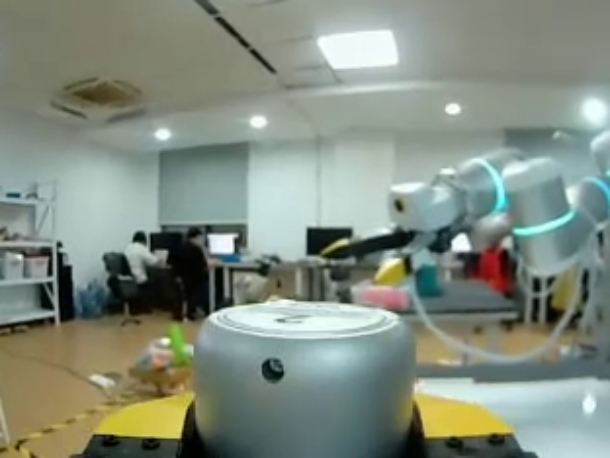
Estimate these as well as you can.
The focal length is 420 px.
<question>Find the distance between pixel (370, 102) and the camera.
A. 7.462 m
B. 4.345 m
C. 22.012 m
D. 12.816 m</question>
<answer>B</answer>
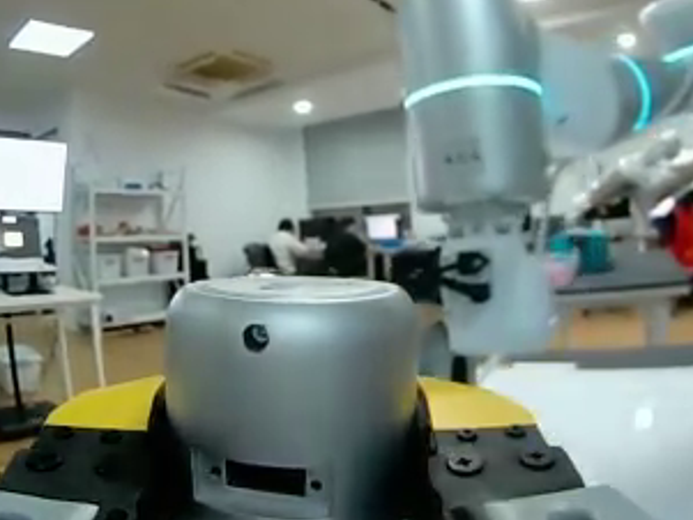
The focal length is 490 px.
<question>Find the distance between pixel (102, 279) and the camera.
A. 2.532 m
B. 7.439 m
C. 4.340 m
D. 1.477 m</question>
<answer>C</answer>
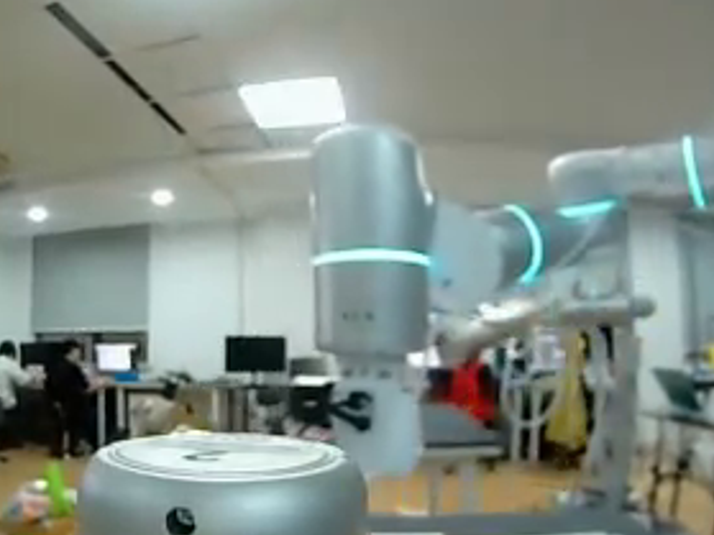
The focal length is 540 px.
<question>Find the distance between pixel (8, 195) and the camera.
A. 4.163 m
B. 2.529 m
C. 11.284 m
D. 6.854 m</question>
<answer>A</answer>
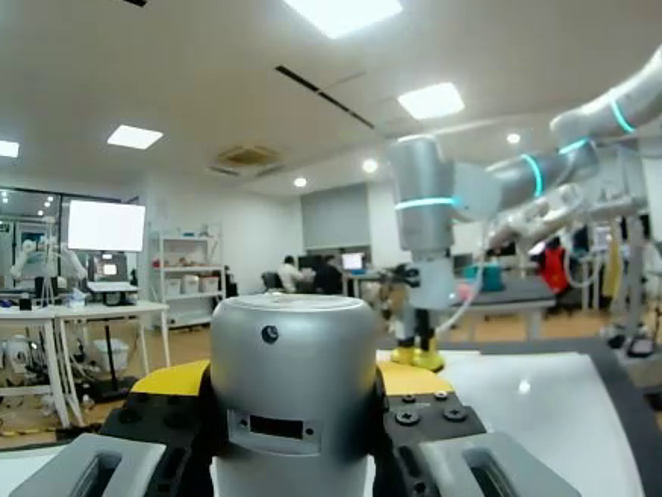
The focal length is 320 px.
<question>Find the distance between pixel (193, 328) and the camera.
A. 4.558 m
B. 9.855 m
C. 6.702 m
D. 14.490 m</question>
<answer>A</answer>
